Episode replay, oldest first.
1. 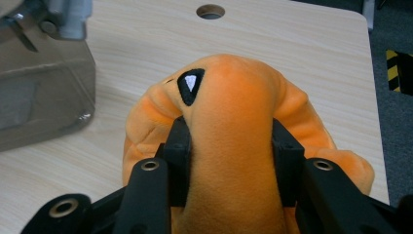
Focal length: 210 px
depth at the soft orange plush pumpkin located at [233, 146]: 7.5 cm
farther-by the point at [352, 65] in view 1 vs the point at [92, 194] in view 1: 9.5 cm
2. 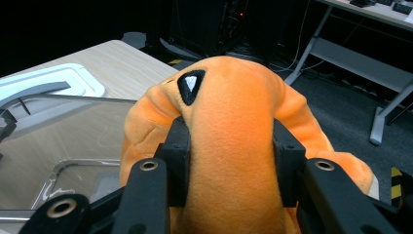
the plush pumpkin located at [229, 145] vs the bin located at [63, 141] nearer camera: the plush pumpkin
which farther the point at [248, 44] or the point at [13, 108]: the point at [248, 44]
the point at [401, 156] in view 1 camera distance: 87.8 cm
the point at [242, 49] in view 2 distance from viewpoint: 218.6 cm
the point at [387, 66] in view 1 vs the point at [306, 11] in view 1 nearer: the point at [306, 11] in view 1
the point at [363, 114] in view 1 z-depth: 24.0 cm
